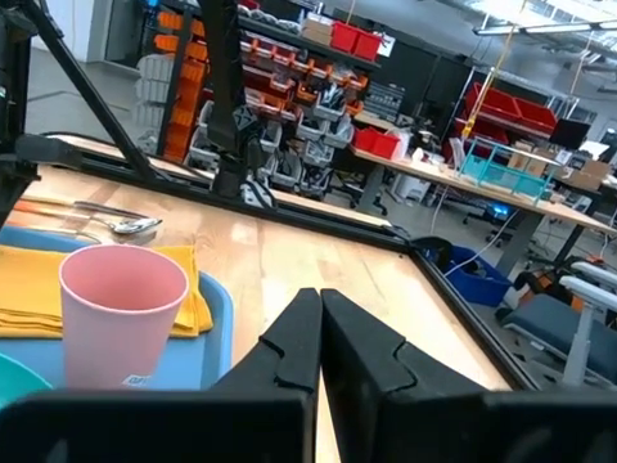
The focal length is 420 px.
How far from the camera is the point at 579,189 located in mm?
3760

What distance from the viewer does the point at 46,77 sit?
341.5 cm

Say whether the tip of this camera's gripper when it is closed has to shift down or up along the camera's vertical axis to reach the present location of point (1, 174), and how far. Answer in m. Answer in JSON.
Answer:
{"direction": "up", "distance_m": 0.068}

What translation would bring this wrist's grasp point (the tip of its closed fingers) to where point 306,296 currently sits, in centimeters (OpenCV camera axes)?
(-0.2, -0.4, -1.2)

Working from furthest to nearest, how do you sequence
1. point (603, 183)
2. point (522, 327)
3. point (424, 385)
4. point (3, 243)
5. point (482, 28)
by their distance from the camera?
point (482, 28) > point (603, 183) > point (522, 327) > point (3, 243) > point (424, 385)

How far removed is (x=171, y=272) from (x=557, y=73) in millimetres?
5607

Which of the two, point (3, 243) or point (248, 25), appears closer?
point (3, 243)

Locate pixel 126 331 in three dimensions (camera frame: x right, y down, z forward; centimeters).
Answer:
(-11.0, 6.0, 24.3)

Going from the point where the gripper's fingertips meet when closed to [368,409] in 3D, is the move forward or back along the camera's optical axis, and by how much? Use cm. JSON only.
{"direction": "back", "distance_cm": 4.5}

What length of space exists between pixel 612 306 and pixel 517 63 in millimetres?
4079

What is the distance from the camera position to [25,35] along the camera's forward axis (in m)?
0.382

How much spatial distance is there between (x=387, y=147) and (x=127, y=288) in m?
2.181

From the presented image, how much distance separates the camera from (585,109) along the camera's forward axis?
4.837 meters

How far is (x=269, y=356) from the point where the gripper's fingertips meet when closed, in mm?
43

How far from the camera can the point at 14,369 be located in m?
0.243

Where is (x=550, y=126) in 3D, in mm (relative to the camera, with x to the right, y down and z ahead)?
(2025, -881, 3653)

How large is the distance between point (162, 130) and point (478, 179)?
1919 mm

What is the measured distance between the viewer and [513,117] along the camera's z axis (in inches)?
141.10

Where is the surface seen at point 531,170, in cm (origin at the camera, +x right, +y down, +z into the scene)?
(141.6, -39.0, 276.8)

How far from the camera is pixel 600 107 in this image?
4791mm

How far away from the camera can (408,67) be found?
3.872m

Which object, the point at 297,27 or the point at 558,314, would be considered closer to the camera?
the point at 558,314

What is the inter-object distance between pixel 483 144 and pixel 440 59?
5.202ft

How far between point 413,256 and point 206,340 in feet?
1.604

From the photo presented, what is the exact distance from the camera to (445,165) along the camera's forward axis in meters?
2.726

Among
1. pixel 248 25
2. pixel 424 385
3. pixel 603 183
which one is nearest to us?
pixel 424 385
